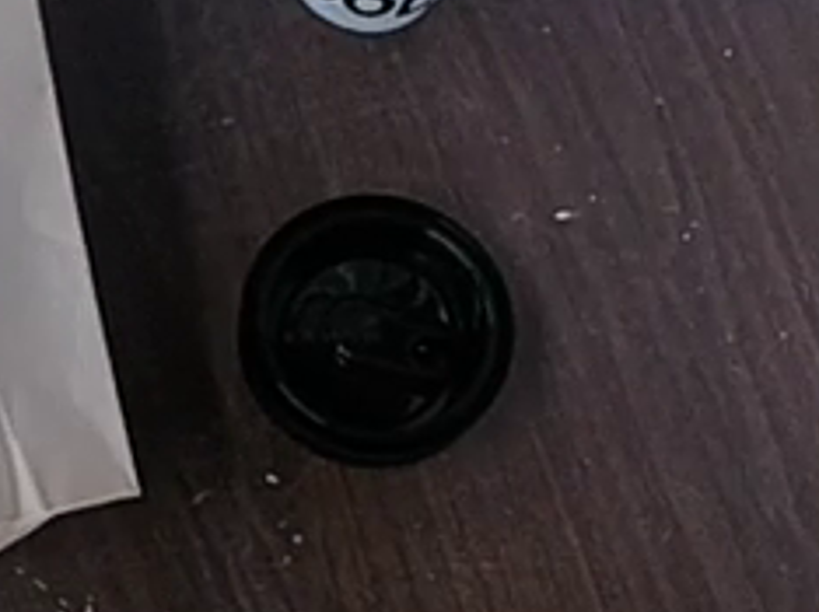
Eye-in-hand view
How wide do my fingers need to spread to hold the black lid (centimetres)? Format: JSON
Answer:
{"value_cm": 8.8}
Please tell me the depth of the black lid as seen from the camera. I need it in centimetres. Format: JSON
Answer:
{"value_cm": 39.5}
